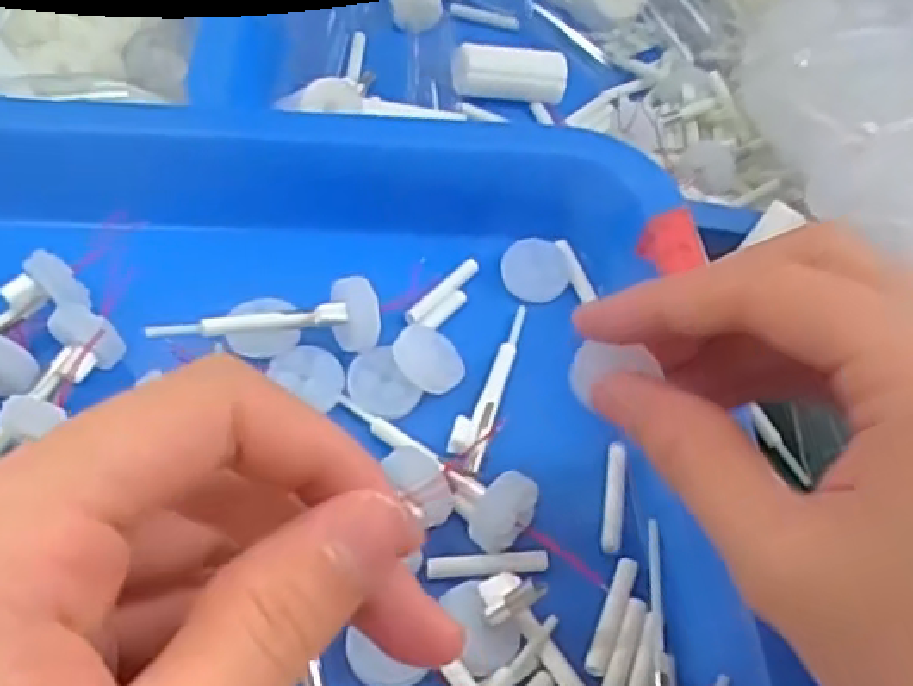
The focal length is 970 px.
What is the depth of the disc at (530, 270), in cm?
30.0
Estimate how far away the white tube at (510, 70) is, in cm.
36.8
